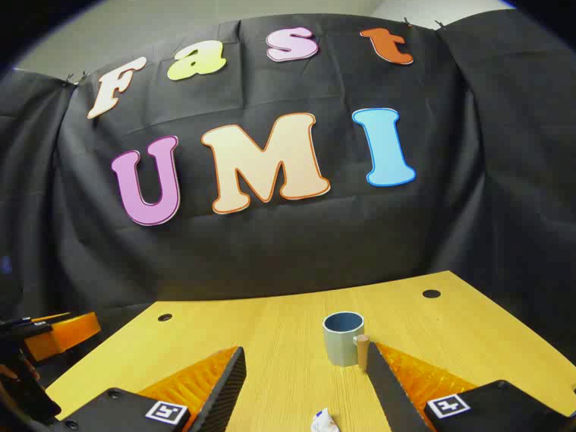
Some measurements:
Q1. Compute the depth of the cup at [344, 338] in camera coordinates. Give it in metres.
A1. The cup at [344, 338] sits about 0.357 metres away.

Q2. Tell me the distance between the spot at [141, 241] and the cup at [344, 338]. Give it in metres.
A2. Roughly 0.684 metres.

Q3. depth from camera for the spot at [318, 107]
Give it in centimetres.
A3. 73.7 centimetres or so.

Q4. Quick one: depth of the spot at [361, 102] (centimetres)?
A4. Its depth is about 73.1 centimetres.

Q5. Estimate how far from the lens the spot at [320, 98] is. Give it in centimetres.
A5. It's roughly 73.6 centimetres from the lens.

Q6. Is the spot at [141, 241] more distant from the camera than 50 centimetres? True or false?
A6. True.

